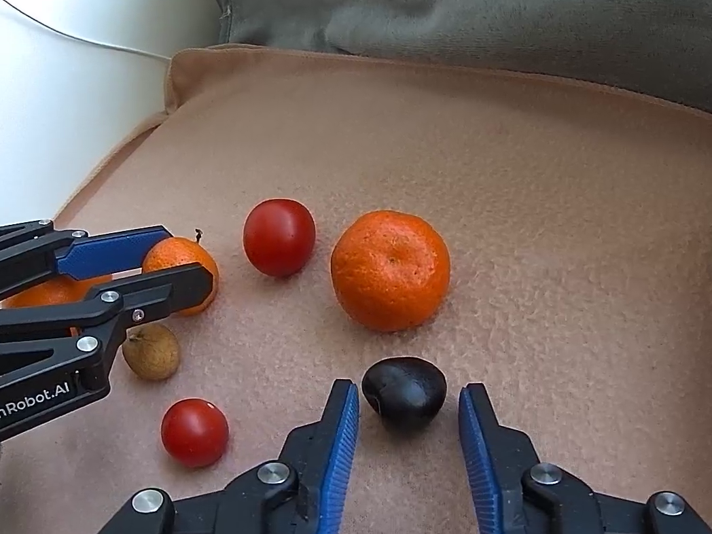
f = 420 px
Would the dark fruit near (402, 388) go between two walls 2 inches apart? Yes
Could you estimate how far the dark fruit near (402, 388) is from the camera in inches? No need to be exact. 5 inches, roughly.
